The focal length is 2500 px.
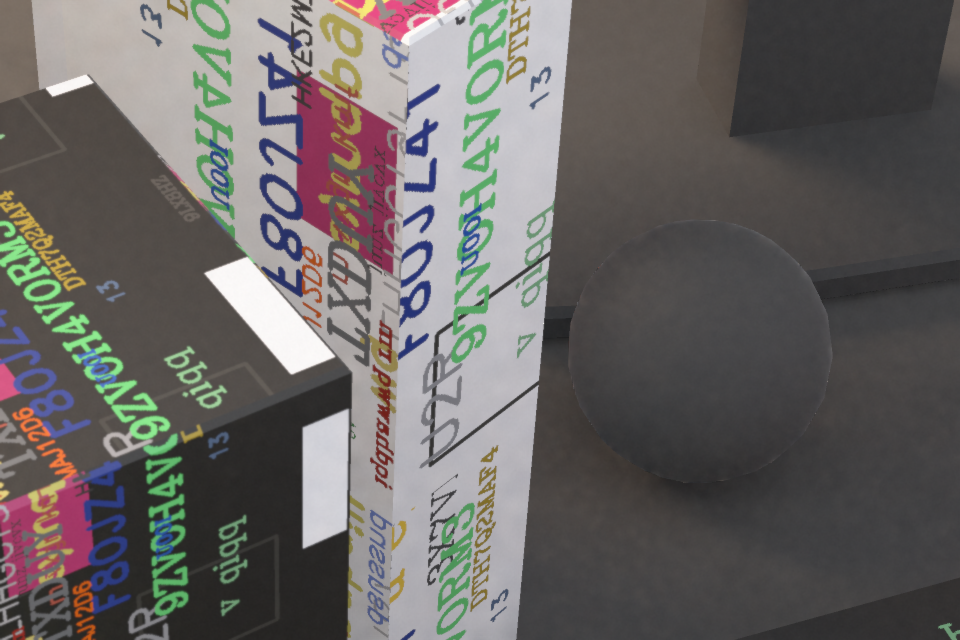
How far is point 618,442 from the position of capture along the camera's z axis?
52.9 centimetres

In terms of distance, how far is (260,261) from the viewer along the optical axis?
1.406 ft

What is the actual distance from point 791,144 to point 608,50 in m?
0.058

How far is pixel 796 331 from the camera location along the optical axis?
51.7cm

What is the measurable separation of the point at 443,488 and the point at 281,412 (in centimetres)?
15.6

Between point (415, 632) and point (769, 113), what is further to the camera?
point (769, 113)

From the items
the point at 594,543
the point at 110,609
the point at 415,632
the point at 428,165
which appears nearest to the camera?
the point at 110,609

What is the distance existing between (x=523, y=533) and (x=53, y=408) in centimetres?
20.5

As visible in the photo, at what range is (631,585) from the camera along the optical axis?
1.724 ft

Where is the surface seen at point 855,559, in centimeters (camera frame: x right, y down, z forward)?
(8.0, 5.1, 53.4)

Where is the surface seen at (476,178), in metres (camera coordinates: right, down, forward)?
(-0.001, -0.023, 0.406)

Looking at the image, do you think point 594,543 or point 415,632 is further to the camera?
point 594,543

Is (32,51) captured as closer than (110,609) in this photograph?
No

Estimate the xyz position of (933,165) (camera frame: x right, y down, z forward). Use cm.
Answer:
(11.3, -3.8, 62.1)

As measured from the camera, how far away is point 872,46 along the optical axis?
619 millimetres

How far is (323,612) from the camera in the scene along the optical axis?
32.5 centimetres

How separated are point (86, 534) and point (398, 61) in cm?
11.3

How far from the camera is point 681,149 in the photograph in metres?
0.621

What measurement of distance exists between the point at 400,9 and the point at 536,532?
0.184 metres

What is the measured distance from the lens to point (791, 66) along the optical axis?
0.616 m

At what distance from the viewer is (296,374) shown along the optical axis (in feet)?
0.975

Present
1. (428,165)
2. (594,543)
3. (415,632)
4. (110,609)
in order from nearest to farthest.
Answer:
(110,609)
(428,165)
(415,632)
(594,543)

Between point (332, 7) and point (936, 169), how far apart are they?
10.87 inches
